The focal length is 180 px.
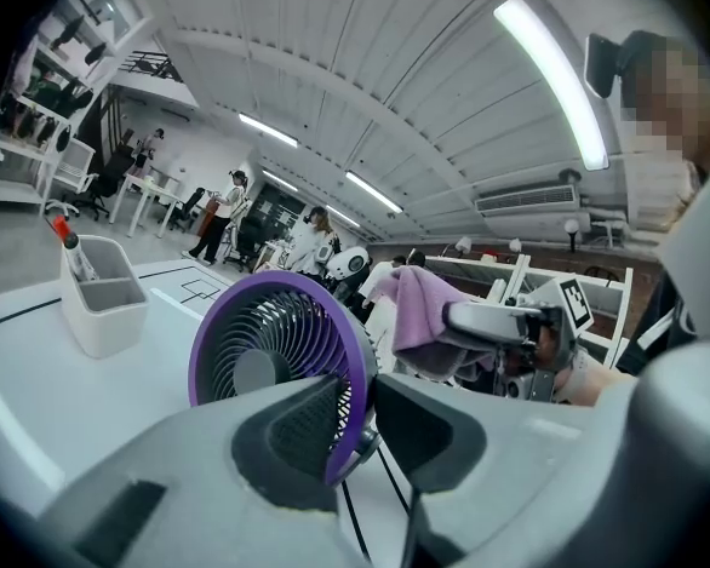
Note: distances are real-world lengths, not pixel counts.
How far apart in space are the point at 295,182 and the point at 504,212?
15.886 ft

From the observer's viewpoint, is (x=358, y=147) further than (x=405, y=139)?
Yes

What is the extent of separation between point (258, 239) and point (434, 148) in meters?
3.597

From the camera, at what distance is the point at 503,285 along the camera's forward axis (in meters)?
1.563

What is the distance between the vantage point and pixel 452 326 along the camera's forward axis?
0.149m

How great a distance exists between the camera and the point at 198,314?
303 millimetres

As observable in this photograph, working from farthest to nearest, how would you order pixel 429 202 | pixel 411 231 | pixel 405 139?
pixel 411 231, pixel 429 202, pixel 405 139

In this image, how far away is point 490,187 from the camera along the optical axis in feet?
6.405

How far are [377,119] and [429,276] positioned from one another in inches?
96.16

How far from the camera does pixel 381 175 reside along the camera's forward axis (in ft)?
10.282

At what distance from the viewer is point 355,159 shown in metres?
3.004

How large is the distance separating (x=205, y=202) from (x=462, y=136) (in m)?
5.475

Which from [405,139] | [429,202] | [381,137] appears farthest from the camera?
[429,202]

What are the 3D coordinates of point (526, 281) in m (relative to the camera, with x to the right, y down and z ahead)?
(1.866, -0.028, 1.565)

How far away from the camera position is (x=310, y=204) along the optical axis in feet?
15.799

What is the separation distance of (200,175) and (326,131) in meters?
3.416

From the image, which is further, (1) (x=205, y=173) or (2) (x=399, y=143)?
(1) (x=205, y=173)

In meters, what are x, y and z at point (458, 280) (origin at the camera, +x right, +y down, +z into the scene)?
(1.735, -0.062, 2.832)

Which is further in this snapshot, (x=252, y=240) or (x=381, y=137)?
(x=252, y=240)

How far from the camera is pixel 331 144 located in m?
2.866

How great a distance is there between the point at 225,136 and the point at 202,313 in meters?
5.688

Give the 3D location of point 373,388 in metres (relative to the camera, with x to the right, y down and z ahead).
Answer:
(0.011, 0.063, 0.101)

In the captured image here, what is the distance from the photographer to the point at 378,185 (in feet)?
11.588
